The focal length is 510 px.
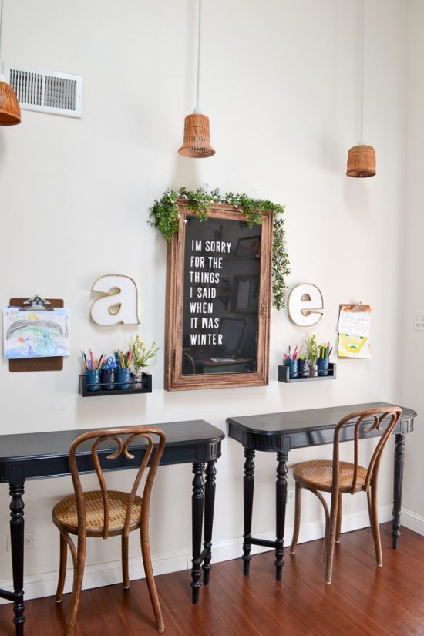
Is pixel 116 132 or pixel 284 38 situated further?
pixel 284 38

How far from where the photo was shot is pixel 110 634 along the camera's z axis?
226cm

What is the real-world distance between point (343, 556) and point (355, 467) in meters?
0.72

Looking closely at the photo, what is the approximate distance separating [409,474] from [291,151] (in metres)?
2.29

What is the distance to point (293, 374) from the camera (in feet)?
10.1

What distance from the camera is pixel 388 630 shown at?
2.36 m

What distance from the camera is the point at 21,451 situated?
2189 mm

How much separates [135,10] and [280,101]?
980mm

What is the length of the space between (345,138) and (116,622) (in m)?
3.08

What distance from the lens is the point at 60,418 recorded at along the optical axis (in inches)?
101

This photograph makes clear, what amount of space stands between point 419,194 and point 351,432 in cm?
172

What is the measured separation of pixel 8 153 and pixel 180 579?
2344 millimetres

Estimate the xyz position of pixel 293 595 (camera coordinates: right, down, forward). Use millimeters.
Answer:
(416, 1418, 2623)

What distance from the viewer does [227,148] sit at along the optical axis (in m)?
2.97

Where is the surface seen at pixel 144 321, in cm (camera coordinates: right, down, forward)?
(-36, 2, 276)

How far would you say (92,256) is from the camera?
263 cm

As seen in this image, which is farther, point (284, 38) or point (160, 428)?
point (284, 38)

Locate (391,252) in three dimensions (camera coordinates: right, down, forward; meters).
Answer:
(1.26, -0.46, 3.60)

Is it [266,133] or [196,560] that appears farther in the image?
[266,133]

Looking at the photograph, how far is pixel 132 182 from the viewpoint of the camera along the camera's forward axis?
107 inches

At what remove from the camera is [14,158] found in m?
2.46
